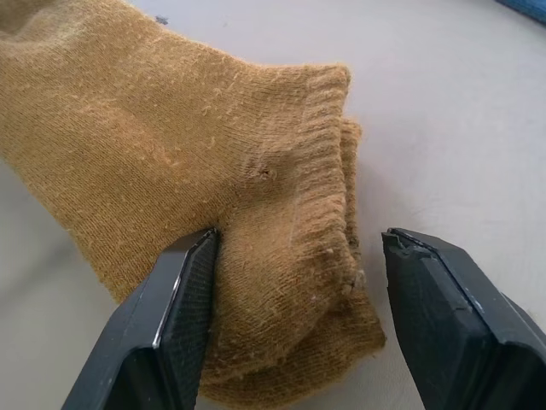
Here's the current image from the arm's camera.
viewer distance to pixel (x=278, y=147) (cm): 9.6
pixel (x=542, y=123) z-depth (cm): 12.8
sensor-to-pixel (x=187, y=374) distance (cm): 6.6
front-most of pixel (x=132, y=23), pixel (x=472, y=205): pixel (x=472, y=205)
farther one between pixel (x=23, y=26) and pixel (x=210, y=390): pixel (x=23, y=26)
